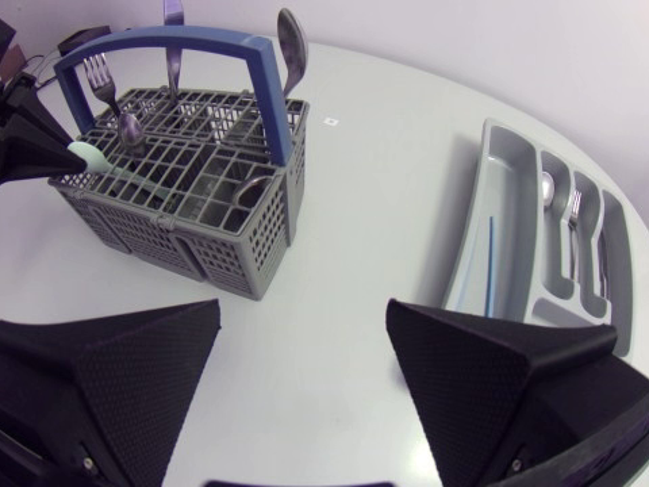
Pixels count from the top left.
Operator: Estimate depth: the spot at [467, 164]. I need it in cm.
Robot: Approximately 39 centimetres.
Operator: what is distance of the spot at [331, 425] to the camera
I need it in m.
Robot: Approximately 0.23 metres.
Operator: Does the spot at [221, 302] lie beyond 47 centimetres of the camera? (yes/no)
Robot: No.
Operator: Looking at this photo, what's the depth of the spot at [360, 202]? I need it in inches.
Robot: Approximately 14 inches.
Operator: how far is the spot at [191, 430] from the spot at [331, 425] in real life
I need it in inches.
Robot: Approximately 5 inches.
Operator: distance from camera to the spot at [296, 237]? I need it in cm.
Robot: Approximately 32 centimetres.
